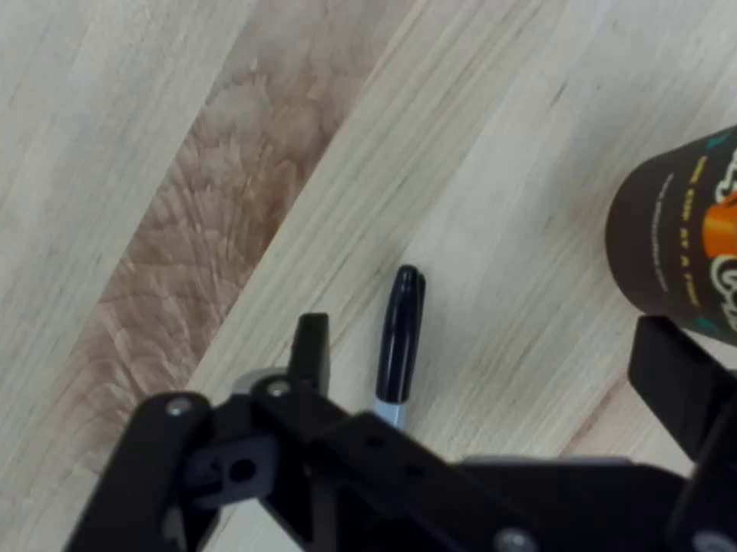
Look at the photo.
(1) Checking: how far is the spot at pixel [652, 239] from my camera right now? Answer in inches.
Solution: Along the camera's viewing axis, the spot at pixel [652, 239] is 6.7 in out.
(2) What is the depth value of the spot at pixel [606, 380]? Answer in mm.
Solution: The spot at pixel [606, 380] is at a depth of 222 mm.
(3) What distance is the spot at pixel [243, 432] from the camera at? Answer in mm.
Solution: The range from the camera to the spot at pixel [243, 432] is 111 mm.
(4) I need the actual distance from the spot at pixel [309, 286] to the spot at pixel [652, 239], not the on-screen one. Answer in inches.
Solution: The distance from the spot at pixel [309, 286] to the spot at pixel [652, 239] is 4.6 in.
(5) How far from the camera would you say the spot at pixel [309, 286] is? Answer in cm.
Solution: The spot at pixel [309, 286] appears at a camera distance of 20.8 cm.
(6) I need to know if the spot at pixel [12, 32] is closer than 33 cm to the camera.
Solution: Yes.
